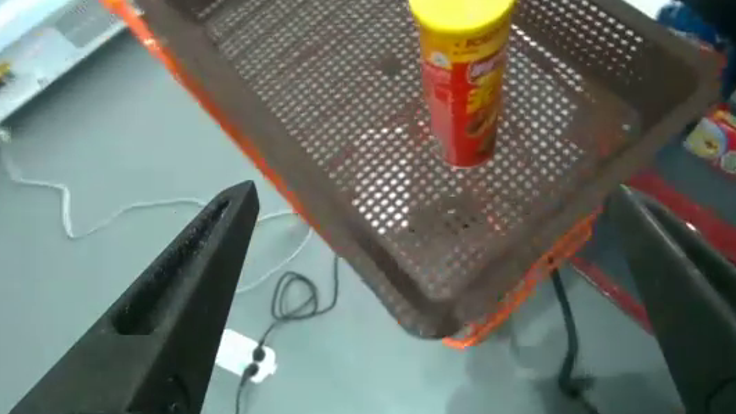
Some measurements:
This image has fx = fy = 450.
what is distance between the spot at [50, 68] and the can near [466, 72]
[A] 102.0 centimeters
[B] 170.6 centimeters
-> B
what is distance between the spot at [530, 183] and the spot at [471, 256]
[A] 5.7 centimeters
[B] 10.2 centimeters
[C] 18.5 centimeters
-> B
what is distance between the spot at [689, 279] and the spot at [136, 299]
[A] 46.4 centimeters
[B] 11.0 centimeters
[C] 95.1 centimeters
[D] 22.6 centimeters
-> B
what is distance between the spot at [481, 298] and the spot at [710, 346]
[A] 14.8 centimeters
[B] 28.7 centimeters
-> B
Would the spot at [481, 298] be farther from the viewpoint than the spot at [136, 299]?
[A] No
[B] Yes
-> B
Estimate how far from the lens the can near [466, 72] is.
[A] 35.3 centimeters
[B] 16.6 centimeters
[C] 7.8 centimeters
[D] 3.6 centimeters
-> A
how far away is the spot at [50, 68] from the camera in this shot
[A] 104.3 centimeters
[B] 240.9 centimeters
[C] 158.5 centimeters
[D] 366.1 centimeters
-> C
